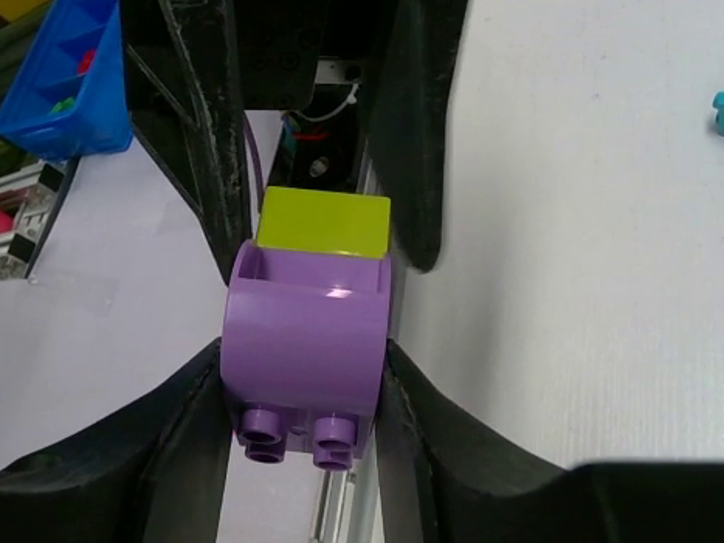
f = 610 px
Measured from the camera, the farther of the surface at <592, 325> and the surface at <448, 62> is the surface at <592, 325>.
From the lens, the surface at <36, 351> is about 26.2 in away.
Looking through the camera, the surface at <11, 31> is about 137.3 in away.
The extra depth of the surface at <278, 202> over the surface at <282, 304> is 1.2 in.
In this image, the depth of the surface at <127, 131> is roughly 29.9 in.
